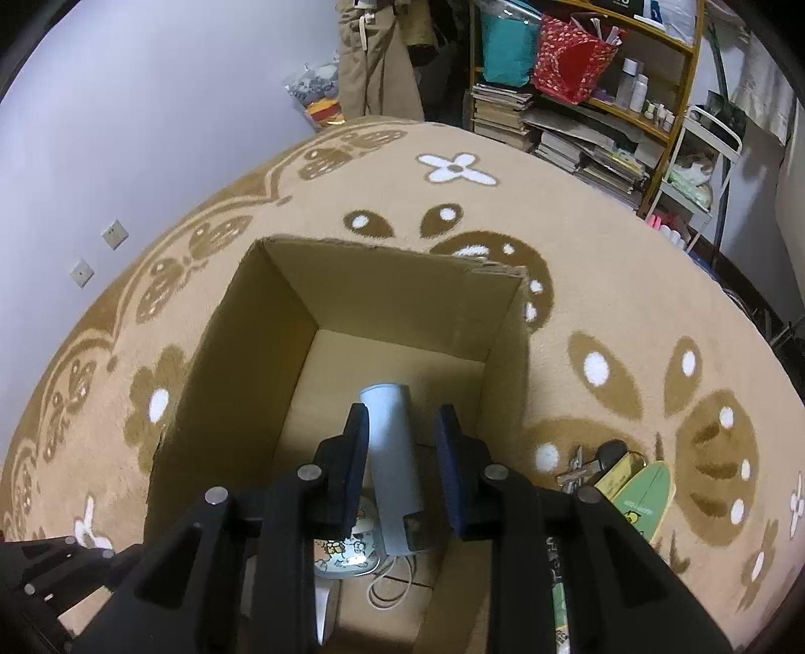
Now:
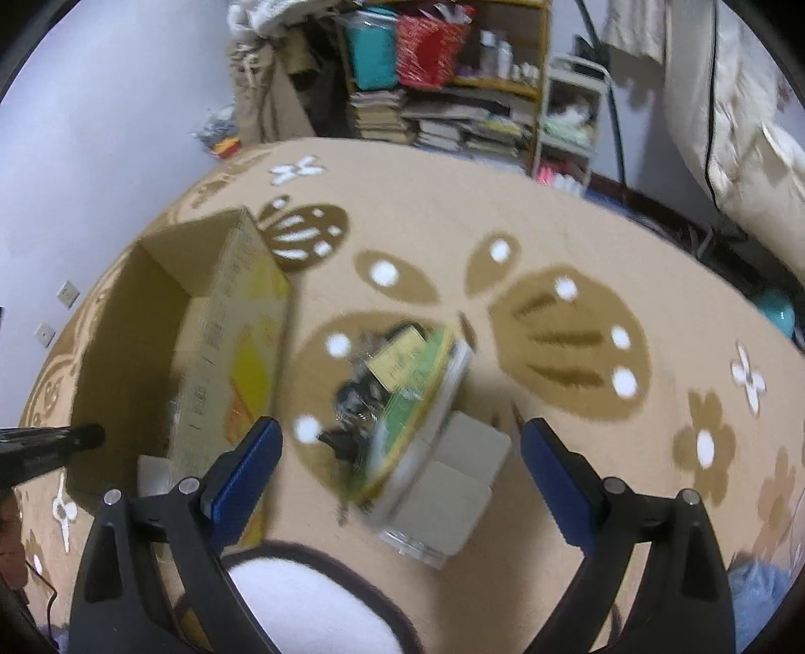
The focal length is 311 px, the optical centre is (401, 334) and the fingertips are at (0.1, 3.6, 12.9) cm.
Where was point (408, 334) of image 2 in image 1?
[622, 458]
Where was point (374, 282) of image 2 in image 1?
[587, 380]
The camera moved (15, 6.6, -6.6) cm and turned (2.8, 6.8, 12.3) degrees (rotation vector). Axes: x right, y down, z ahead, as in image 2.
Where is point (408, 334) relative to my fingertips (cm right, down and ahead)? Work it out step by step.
Same point in image 1: (622, 458)
Lens distortion: too large to triangulate
Estimated depth ≈ 24.7 cm
Right of the camera = (x - centre x) * depth / focal length = (408 - 401) * 24.7 / 311 = 0.6 cm
Down from the camera = (y - centre y) * depth / focal length = (334 - 334) * 24.7 / 311 = 0.0 cm
From the fingertips = (right, down, depth) - fingertips = (0.6, 0.0, 24.7) - (0.1, 3.6, 12.9) = (0.5, -3.6, 11.8) cm
Is that point where the fingertips would close? no
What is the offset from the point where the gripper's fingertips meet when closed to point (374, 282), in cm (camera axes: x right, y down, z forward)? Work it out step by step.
Same point in image 1: (587, 380)
Lens distortion: too large to triangulate
Estimated depth ≈ 28.9 cm
Right of the camera = (x - centre x) * depth / focal length = (374 - 401) * 28.9 / 311 = -2.5 cm
Down from the camera = (y - centre y) * depth / focal length = (282 - 334) * 28.9 / 311 = -4.8 cm
From the fingertips = (right, down, depth) - fingertips = (-2.5, -4.8, 28.9) - (0.1, 3.6, 12.9) = (-2.6, -8.4, 16.0) cm
Is that point where the fingertips would close? no
